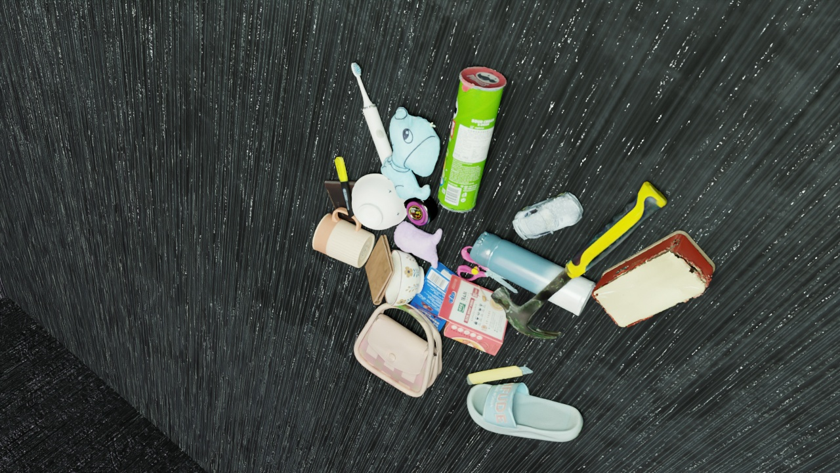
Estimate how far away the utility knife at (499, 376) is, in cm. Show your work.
Edges: (466, 381), (531, 369)
Physical size parallel to the image plane ≈ 13.8 cm
Size in pixels = √((531 - 466)² + (381 - 369)²) = 66 px
Focal length ≈ 600 px
Distance = focal length × physical size / size in pixels = 600 × 13.8 / 66 = 125.5 cm
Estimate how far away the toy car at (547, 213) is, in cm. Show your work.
Edges: (514, 230), (581, 204)
Physical size parallel to the image plane ≈ 11.8 cm
Size in pixels = √((581 - 514)² + (230 - 204)²) = 72 px
Distance = focal length × physical size / size in pixels = 600 × 11.8 / 72 = 98.3 cm
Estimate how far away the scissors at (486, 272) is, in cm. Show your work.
Edges: (466, 246), (516, 293)
Physical size parallel to the image plane ≈ 13.0 cm
Size in pixels = √((516 - 466)² + (293 - 246)²) = 69 px
Distance = focal length × physical size / size in pixels = 600 × 13.0 / 69 = 113.0 cm
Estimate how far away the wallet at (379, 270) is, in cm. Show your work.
Edges: (383, 235), (375, 305)
Physical size parallel to the image plane ≈ 14.7 cm
Size in pixels = √((383 - 375)² + (305 - 235)²) = 70 px
Distance = focal length × physical size / size in pixels = 600 × 14.7 / 70 = 126.0 cm
